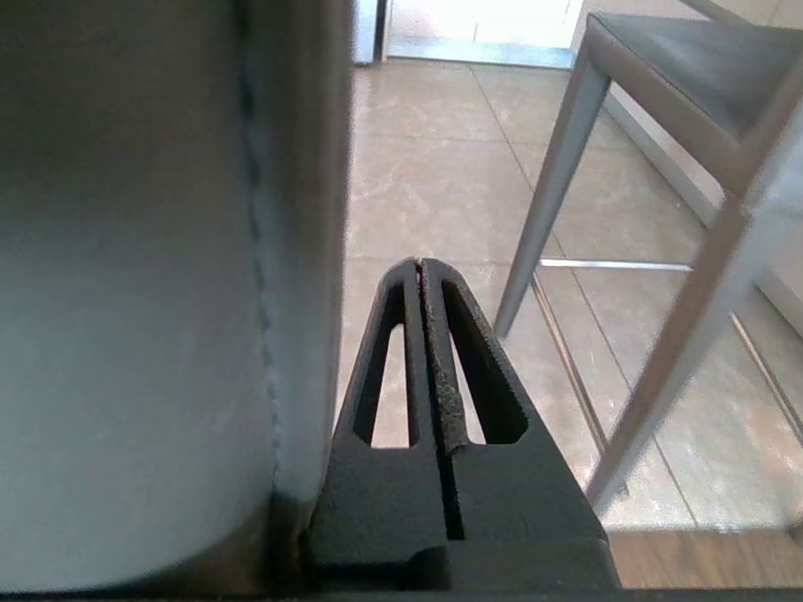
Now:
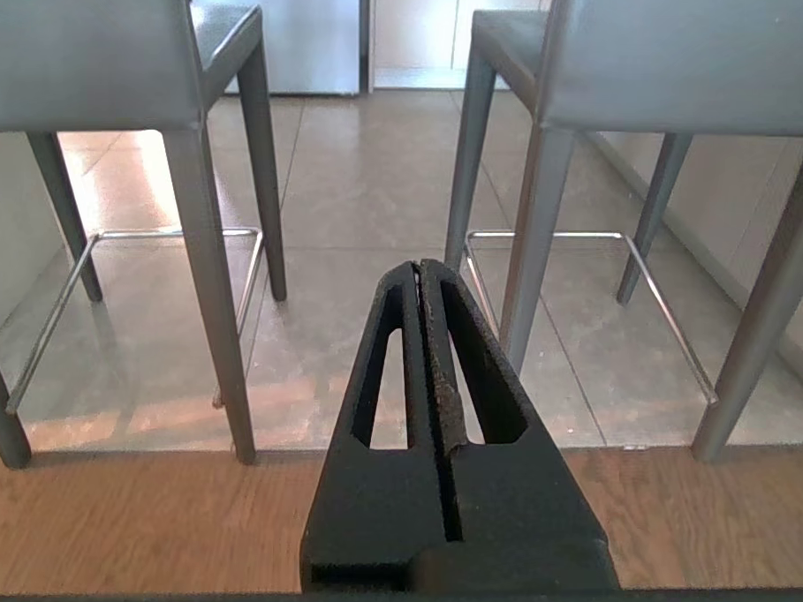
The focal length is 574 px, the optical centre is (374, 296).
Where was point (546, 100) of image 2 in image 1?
[767, 176]
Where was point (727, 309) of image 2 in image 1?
[799, 350]
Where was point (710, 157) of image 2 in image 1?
hidden
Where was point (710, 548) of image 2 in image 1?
out of view
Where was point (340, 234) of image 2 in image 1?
[370, 240]
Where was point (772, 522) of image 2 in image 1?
out of view
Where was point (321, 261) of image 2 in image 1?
[354, 276]
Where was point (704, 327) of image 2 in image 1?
[778, 373]
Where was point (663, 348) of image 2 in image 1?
[739, 398]
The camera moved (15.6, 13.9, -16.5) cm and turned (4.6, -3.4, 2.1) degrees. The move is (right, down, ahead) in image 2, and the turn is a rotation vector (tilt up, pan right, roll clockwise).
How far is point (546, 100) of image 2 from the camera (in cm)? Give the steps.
Match in image 1: (767, 176)
Lens distortion: small
Corrected for the turn = (767, 176) rotated by (-4.6, 3.4, -2.1) degrees = (809, 204)
Disparity in x = 809 − 546 = 263 px
Pixels from centre = 809 − 374 = 435 px
Depth = (focal length × move right − pixels from centre × move ahead) ÷ disparity = (574 × 15.6 − 435 × (-16.5)) ÷ 263 = (8954.4 − (-7177.5)) ÷ 263 = 16131.9 ÷ 263 = 61.3 cm
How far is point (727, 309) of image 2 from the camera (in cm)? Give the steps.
Match in image 1: (799, 350)
Lens distortion: small
Corrected for the turn = (799, 350) rotated by (-4.6, 3.4, -2.1) degrees = (862, 383)
Disparity in x = 862 − 727 = 135 px
Pixels from centre = 862 − 374 = 488 px
Depth = (focal length × move right − pixels from centre × move ahead) ÷ disparity = (574 × 15.6 − 488 × (-16.5)) ÷ 135 = (8954.4 − (-8052)) ÷ 135 = 17006.4 ÷ 135 = 126.0 cm
